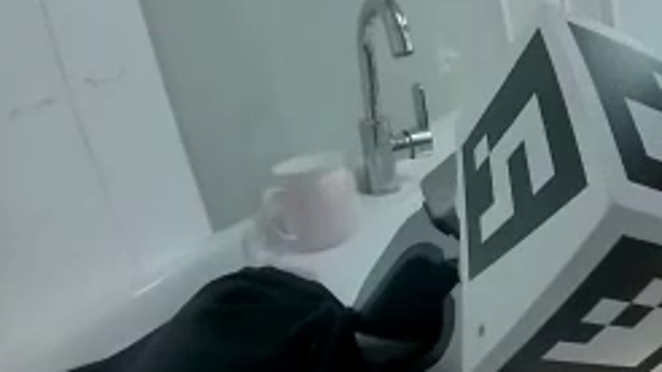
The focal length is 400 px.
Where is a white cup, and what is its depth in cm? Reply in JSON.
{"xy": [305, 208], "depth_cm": 43.5}
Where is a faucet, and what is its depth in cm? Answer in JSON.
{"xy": [383, 141], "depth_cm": 55.7}
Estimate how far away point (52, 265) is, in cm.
33.4
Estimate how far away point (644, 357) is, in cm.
9.2
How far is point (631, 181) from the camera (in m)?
0.063
